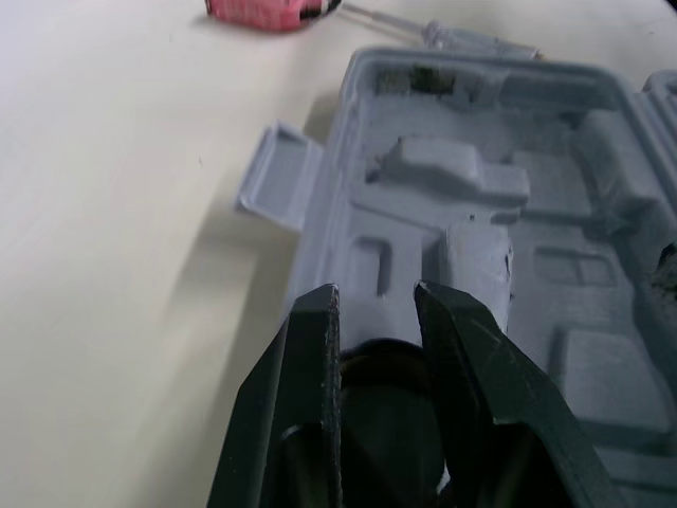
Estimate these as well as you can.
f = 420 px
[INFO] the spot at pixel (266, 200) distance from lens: 12.3 cm
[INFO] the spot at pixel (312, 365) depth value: 6.7 cm
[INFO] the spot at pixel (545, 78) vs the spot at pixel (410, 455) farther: The spot at pixel (545, 78)
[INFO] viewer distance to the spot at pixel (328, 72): 21.2 cm
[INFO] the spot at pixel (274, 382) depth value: 6.8 cm
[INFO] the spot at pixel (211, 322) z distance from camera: 12.2 cm
